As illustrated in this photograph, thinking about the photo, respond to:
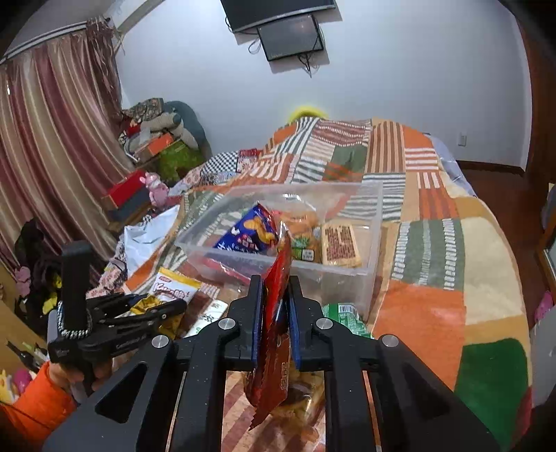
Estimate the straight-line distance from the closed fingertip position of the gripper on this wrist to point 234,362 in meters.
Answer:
0.069

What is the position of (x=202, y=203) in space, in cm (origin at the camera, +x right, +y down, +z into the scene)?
(-15.2, -6.0, 45.6)

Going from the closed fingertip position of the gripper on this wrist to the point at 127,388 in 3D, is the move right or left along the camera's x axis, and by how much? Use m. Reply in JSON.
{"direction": "left", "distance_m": 0.046}

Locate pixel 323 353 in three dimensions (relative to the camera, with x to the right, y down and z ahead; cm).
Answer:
(1.8, 4.1, 6.3)

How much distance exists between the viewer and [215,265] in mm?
266

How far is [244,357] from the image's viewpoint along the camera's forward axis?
0.203ft

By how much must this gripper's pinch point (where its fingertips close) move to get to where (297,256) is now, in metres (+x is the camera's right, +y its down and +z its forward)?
(0.027, -0.010, 0.095)

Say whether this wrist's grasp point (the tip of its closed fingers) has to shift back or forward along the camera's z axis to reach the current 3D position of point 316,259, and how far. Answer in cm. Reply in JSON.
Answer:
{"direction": "forward", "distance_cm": 9.3}

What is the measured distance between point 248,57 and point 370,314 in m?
1.694

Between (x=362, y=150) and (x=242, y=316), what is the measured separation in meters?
0.646

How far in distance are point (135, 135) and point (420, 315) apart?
84.49 inches

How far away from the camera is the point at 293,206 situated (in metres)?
0.262

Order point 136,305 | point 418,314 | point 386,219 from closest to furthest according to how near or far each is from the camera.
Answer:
point 418,314
point 136,305
point 386,219

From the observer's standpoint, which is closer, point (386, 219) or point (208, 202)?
point (386, 219)

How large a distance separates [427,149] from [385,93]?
3.329 ft

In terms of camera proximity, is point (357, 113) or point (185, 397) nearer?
point (185, 397)

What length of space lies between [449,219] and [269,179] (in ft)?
1.490

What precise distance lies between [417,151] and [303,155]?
1.156ft

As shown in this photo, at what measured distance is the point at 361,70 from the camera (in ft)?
3.473

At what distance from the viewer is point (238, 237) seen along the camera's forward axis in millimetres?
268

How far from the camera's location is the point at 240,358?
6.2cm

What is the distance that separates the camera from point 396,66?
3.091 feet

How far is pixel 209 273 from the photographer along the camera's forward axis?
29.5 cm

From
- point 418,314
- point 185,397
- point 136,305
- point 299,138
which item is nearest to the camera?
point 185,397

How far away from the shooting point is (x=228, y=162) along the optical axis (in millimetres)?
1095

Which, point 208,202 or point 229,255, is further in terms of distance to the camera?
point 208,202

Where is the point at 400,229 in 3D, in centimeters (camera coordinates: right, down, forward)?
(18.8, -0.2, 27.3)
